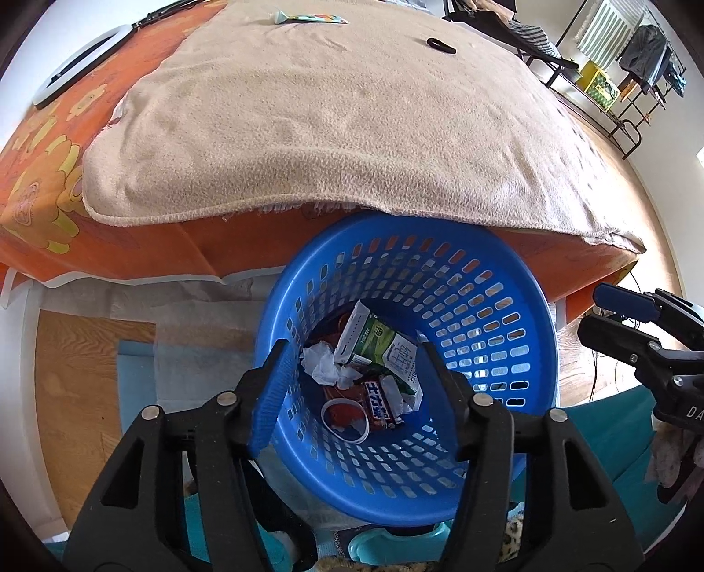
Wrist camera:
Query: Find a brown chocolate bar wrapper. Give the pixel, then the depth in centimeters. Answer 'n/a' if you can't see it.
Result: 380,405, 30.7 centimeters
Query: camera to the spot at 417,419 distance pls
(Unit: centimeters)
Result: 32.8
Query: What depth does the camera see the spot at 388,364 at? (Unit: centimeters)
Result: 32.4
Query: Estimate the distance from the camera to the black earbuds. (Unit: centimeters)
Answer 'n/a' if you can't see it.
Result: n/a
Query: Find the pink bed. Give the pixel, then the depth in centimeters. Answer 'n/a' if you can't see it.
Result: n/a
